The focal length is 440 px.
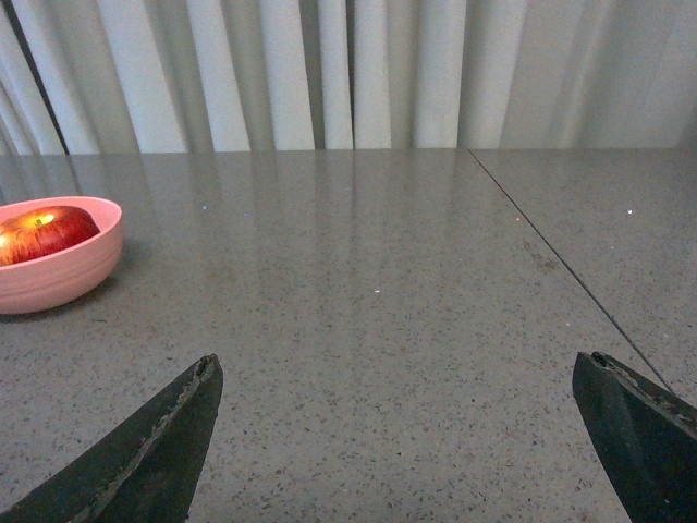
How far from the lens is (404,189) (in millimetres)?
558

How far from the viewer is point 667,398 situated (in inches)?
3.06

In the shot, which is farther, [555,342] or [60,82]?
[60,82]

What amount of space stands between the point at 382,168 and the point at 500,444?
470mm

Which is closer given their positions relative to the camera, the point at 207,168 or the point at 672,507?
the point at 672,507

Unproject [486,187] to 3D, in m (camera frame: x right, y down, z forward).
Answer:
(0.176, -0.101, 0.556)

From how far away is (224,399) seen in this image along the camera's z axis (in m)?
0.259

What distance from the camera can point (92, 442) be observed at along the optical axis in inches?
9.22

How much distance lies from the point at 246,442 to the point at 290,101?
22.55 inches

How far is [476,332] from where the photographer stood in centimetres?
30.7

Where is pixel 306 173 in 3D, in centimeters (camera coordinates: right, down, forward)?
(-6.0, -13.2, 61.5)

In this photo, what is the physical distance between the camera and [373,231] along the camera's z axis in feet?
1.479

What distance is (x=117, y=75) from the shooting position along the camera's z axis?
2.252 ft

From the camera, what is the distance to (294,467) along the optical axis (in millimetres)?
220

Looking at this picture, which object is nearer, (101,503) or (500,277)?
(101,503)

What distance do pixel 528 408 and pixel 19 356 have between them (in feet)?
1.096

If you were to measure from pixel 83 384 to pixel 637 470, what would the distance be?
29.6cm

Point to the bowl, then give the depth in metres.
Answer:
(61, 274), 0.307 metres
